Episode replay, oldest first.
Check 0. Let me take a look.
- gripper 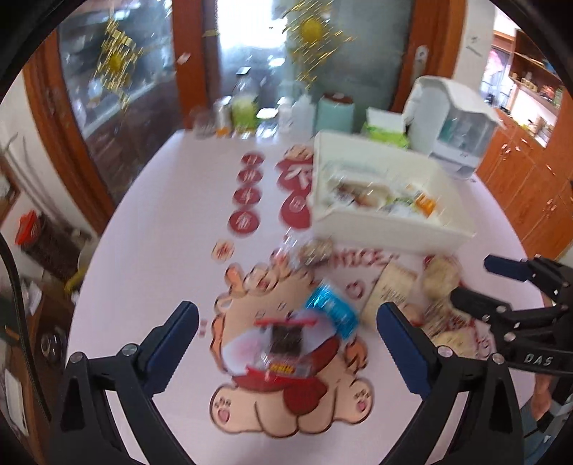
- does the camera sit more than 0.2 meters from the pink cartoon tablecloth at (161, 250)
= Yes
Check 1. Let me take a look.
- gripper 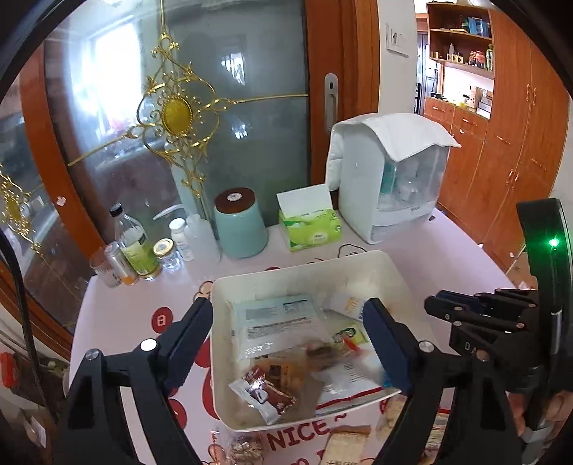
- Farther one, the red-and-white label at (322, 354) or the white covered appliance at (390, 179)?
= white covered appliance
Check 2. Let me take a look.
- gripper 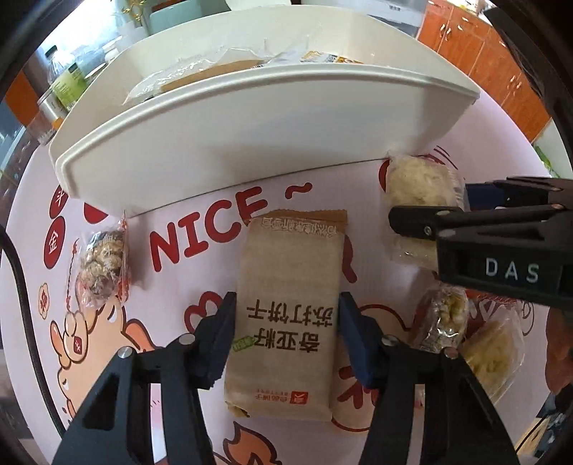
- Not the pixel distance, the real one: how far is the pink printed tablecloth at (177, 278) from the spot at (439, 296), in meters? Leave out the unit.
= 0.157
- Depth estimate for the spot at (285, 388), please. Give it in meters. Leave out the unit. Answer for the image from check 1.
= 0.253
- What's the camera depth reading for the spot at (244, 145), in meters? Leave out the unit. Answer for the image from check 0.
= 0.540
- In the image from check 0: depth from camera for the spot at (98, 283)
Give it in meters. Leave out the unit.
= 0.281
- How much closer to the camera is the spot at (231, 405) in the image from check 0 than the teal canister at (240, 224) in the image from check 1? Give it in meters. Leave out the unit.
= 0.231
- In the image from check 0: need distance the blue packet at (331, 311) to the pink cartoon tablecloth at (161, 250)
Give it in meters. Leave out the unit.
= 0.286
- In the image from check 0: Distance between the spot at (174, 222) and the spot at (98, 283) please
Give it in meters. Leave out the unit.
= 0.189
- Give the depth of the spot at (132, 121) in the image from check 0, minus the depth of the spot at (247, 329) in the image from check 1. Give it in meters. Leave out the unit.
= 0.268
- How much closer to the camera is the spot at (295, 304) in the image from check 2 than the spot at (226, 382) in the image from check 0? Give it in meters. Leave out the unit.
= 0.113
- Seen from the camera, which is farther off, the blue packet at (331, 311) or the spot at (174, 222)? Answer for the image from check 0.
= spot at (174, 222)
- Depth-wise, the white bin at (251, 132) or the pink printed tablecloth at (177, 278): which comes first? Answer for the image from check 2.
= white bin
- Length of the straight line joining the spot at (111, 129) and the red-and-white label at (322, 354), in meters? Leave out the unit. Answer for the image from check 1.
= 0.577
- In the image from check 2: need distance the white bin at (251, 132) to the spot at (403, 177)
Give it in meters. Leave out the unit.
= 0.102
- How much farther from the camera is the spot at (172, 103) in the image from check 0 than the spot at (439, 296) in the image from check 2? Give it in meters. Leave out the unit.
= 0.472
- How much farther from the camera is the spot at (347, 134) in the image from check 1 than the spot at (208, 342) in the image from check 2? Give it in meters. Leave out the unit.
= 0.335
